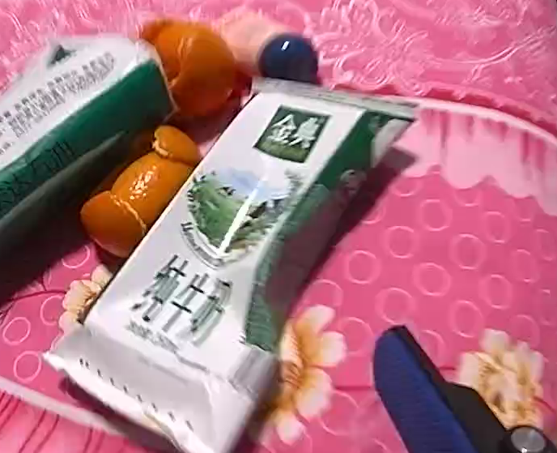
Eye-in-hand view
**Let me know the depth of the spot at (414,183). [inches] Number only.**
8.8

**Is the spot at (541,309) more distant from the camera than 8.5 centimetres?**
yes

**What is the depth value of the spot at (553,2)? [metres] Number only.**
0.334

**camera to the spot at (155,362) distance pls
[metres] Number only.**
0.160

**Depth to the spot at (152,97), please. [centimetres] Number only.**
22.2

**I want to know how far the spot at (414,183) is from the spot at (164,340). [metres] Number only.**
0.131

